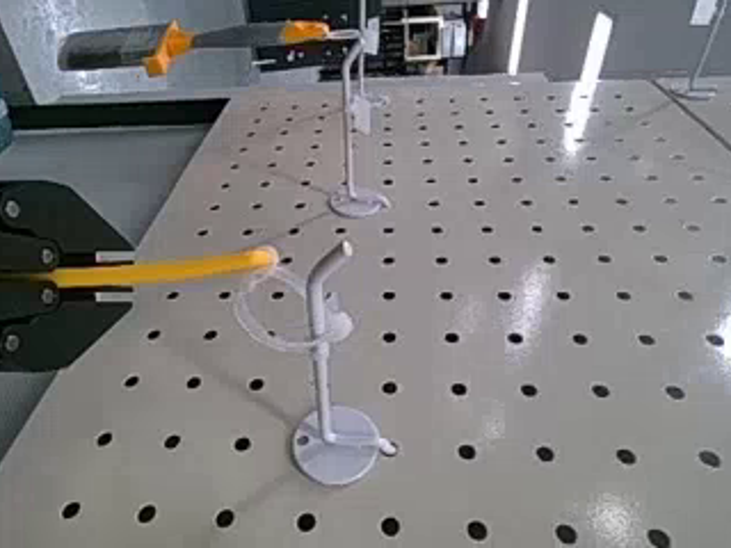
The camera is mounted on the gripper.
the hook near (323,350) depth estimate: 14.8 cm
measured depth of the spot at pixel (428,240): 29.1 cm
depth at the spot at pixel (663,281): 26.0 cm
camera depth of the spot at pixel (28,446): 19.1 cm
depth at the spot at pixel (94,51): 40.8 cm
